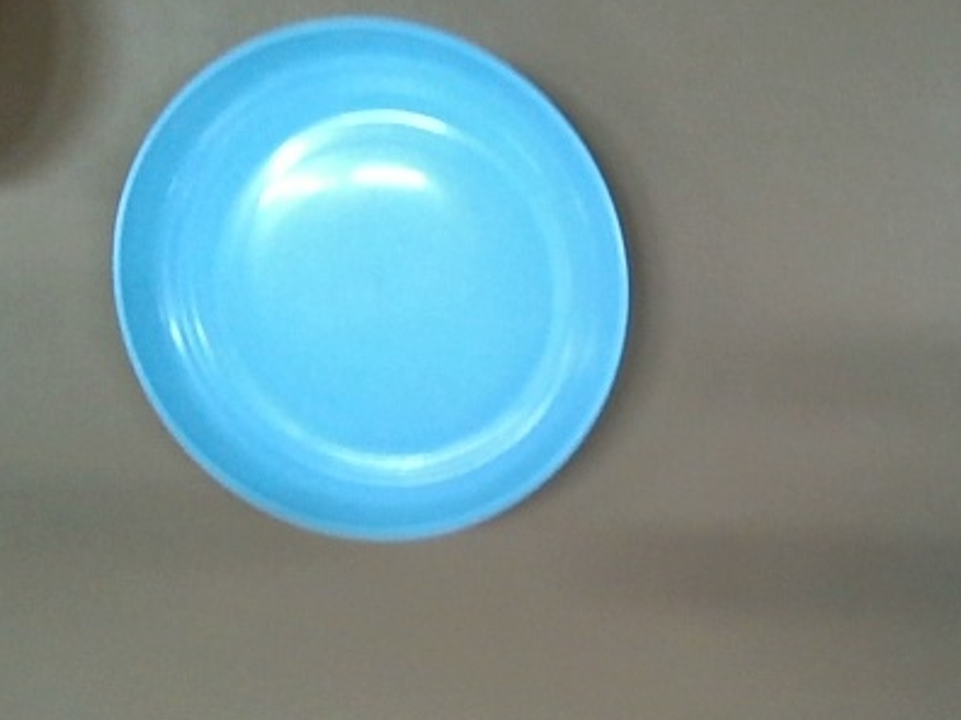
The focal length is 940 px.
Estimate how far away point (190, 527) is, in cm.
41.2
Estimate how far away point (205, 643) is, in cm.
42.5
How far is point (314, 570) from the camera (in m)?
0.417
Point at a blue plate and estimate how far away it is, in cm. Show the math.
Location: (370, 258)
Opposite edges: (371, 20), (371, 536)
Span in pixels = 536 - 20 = 516 px
True span ≈ 20.2 cm
Distance from the camera = focal length · true span / span in pixels = 940 · 20.2 / 516 = 36.8 cm
